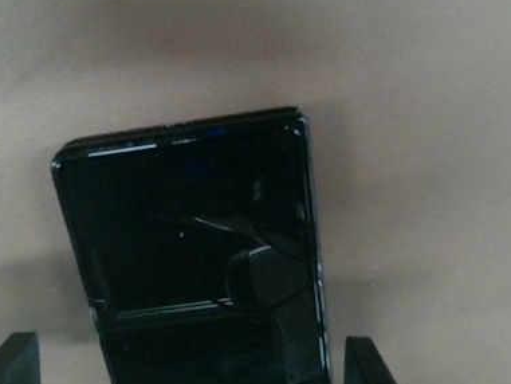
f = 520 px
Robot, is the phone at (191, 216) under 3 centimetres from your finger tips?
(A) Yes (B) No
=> B
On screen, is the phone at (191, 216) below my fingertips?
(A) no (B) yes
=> A
